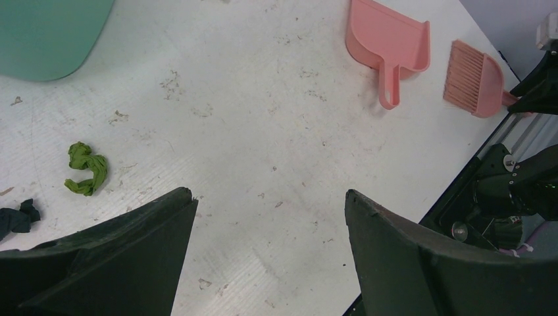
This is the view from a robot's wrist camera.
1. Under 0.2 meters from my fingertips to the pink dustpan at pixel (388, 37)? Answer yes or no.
no
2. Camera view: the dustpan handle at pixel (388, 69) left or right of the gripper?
Right, no doubt.
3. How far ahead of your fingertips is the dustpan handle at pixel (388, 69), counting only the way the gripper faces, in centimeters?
About 27.5 centimeters, forward only.
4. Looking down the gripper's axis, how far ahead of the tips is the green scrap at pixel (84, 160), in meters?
Close to 0.092 meters.
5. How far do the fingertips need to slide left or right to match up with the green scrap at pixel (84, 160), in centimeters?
Roughly 18.5 centimeters to the left for the green scrap at pixel (84, 160).
